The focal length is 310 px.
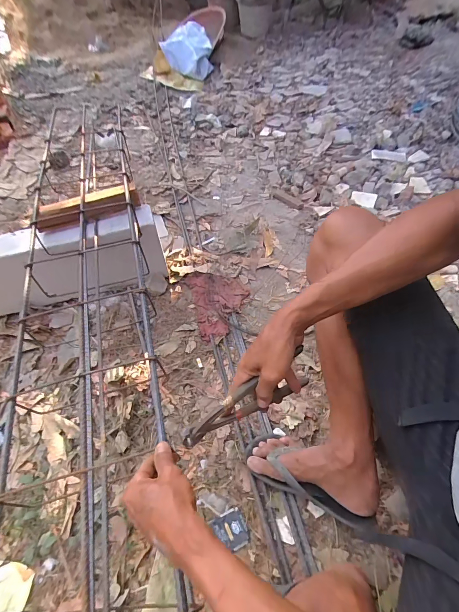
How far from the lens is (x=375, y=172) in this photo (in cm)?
119.9

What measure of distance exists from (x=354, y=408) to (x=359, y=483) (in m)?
0.131

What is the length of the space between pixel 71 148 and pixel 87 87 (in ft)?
1.868

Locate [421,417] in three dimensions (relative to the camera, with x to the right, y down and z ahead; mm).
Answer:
(259, 152, 408)

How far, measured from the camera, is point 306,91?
1.572m

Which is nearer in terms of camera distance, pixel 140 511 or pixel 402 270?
pixel 140 511

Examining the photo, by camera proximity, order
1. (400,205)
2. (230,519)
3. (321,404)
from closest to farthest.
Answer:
(230,519), (321,404), (400,205)

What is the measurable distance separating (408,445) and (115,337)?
0.710 m

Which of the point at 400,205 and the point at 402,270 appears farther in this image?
the point at 400,205

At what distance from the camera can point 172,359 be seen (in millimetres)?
799

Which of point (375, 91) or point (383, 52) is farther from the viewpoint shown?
point (383, 52)

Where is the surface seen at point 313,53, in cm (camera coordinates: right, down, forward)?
(44.2, -131.6, 173.8)

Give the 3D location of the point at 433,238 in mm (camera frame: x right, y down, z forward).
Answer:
(238, -77, 371)

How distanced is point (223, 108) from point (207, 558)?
1.804 metres

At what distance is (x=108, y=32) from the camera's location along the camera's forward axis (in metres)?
1.949

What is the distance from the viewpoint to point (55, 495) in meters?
0.599

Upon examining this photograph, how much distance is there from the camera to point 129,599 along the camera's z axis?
1.613 feet

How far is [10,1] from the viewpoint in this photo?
1924 millimetres

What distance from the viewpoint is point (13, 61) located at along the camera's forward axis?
182.4 cm

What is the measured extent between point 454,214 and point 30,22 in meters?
2.517

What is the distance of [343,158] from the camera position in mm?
1288

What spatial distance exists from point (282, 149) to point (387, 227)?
3.757 ft

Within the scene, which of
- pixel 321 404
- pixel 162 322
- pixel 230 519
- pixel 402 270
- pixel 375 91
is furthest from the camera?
pixel 375 91
